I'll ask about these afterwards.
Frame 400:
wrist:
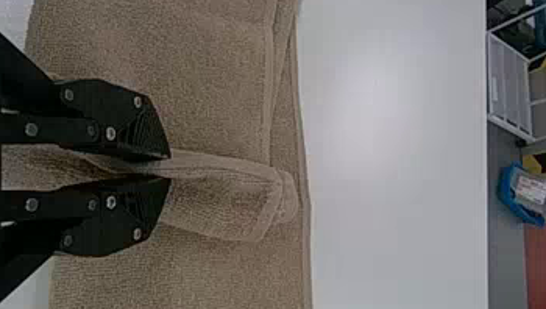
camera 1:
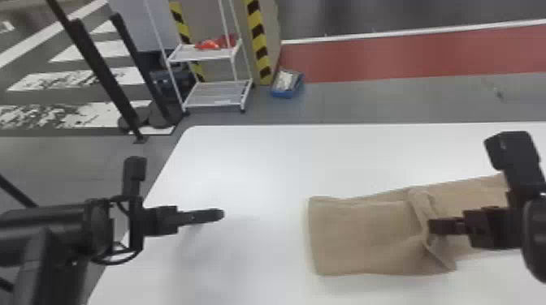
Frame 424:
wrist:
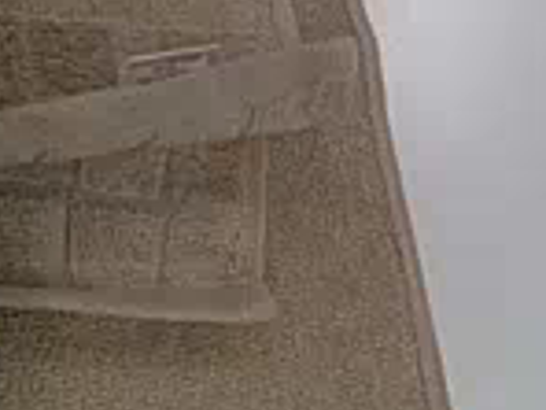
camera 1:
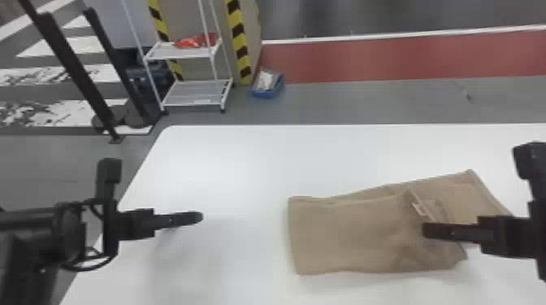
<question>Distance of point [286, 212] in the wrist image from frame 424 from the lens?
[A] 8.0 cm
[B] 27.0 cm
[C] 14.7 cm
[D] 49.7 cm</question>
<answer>B</answer>
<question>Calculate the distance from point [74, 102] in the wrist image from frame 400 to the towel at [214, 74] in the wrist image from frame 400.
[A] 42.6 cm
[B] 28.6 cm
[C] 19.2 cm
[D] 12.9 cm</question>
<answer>D</answer>
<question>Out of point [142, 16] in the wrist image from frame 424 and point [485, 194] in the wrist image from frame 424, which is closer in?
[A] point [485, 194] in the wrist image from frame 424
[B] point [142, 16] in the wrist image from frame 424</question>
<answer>B</answer>
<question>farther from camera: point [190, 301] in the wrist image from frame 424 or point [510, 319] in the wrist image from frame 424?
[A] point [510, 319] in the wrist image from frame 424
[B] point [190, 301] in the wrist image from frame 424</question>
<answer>A</answer>
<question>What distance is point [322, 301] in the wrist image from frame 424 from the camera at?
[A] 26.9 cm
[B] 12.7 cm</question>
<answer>A</answer>
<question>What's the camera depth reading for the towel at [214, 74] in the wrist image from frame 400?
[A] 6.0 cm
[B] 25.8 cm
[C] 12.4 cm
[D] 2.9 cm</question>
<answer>B</answer>
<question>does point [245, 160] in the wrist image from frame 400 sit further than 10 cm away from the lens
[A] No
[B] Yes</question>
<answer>B</answer>
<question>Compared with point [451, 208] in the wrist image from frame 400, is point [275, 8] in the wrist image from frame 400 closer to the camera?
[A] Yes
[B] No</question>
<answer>A</answer>
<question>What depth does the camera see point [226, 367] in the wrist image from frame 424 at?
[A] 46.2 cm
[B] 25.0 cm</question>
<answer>B</answer>
